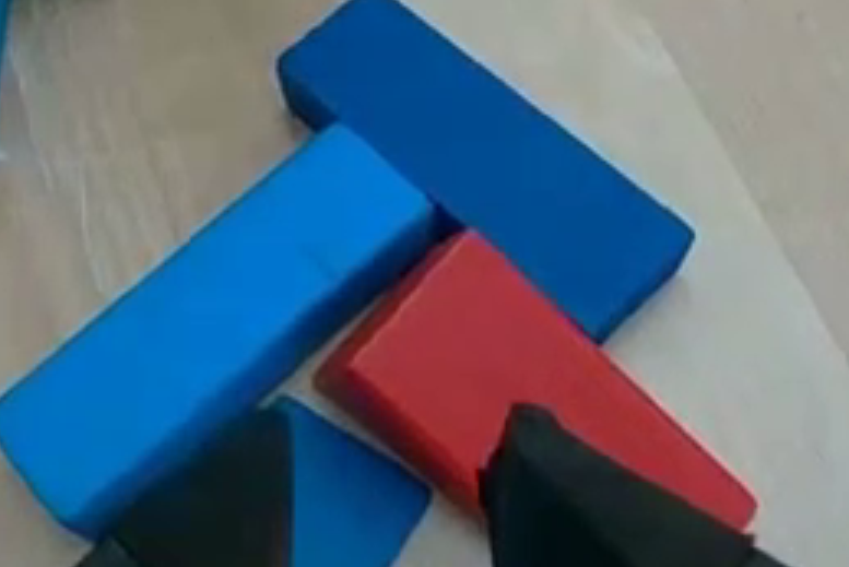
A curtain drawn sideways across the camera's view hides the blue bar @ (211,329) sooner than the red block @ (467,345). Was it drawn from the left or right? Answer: Left.
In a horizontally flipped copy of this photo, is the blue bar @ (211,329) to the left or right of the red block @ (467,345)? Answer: Right.
